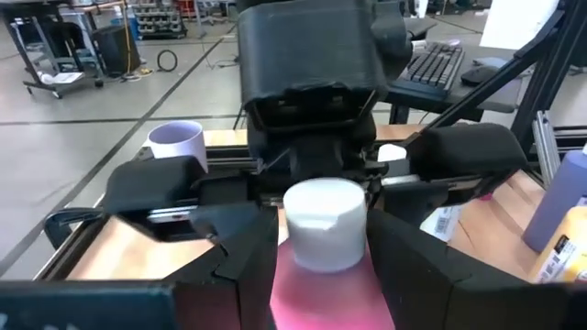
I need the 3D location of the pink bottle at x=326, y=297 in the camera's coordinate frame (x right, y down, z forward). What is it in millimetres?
(10, 42, 96)
